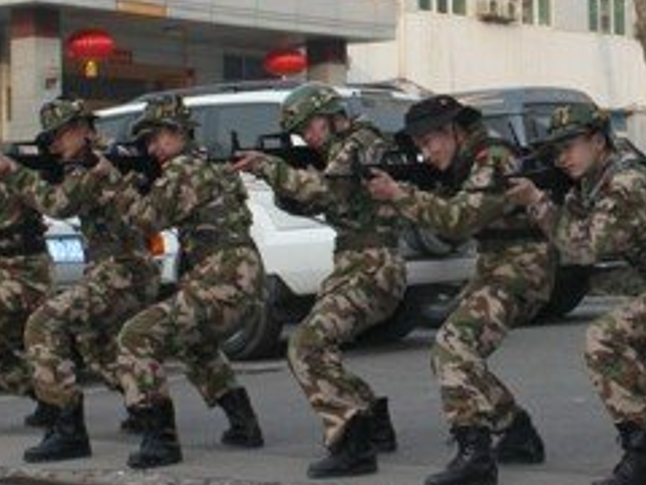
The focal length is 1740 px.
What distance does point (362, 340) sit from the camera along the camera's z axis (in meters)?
14.5

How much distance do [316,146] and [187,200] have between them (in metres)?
0.71

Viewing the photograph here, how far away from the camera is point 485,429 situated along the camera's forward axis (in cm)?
752

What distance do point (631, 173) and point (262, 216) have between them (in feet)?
21.4

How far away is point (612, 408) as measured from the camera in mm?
7190

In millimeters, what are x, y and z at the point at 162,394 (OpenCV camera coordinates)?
(-764, 729, 8551)

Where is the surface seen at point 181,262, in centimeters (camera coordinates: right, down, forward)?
(-71, 10, 888)

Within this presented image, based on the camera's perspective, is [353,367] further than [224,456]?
Yes

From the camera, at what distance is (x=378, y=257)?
8.11 metres

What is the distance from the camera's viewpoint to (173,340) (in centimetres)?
847

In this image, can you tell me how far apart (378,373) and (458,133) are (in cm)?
468

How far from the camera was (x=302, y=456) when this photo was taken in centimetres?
875

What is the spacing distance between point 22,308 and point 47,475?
96cm

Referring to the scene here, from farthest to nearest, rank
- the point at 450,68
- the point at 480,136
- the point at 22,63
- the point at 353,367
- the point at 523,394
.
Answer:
the point at 450,68 > the point at 22,63 > the point at 353,367 > the point at 523,394 > the point at 480,136

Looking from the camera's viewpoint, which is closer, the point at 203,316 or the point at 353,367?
the point at 203,316

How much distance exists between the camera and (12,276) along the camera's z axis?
9.21 metres

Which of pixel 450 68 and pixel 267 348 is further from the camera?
pixel 450 68

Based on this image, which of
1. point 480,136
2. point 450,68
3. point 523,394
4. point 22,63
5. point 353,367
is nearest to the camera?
point 480,136

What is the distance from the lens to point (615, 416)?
7.25 metres

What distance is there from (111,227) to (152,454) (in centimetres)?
116

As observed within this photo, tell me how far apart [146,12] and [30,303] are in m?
16.7

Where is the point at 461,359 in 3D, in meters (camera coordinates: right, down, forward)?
(0.59, 0.50, 7.46)

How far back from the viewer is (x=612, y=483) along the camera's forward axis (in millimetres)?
7135
